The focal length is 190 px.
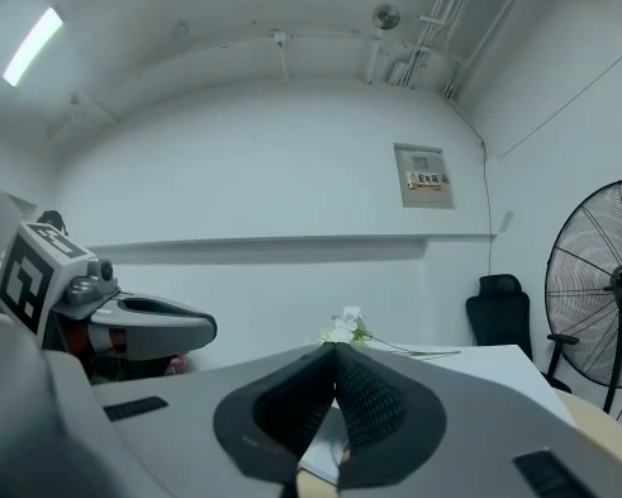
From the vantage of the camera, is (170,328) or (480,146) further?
(480,146)

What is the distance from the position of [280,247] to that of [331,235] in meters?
0.384

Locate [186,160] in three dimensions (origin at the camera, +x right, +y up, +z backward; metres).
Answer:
(-1.040, 0.724, -1.393)

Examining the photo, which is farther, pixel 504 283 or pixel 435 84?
pixel 435 84

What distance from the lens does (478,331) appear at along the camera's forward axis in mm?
971

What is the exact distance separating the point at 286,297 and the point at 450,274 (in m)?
1.190

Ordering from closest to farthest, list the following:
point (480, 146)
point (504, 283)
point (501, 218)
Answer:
point (504, 283) < point (501, 218) < point (480, 146)

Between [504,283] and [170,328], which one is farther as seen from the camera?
[504,283]

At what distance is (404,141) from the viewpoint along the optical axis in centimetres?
130.8

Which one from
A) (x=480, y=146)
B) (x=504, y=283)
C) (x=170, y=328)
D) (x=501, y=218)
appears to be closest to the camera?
(x=170, y=328)

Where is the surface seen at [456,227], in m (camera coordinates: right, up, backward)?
(1.065, 0.164, -1.166)

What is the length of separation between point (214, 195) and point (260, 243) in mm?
487

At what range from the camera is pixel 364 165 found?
4.220ft

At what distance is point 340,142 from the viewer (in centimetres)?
133.0

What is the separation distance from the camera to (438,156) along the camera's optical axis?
129.0 centimetres

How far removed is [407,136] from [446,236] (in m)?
0.879

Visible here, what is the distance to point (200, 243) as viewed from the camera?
4.626 ft

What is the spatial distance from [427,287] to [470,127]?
5.343 feet

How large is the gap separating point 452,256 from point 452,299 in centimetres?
32.0

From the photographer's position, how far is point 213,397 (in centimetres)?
5.7

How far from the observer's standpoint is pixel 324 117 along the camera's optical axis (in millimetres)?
1382

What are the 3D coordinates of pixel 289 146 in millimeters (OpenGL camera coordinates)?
(-175, 769, -1348)

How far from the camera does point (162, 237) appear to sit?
129.7 cm
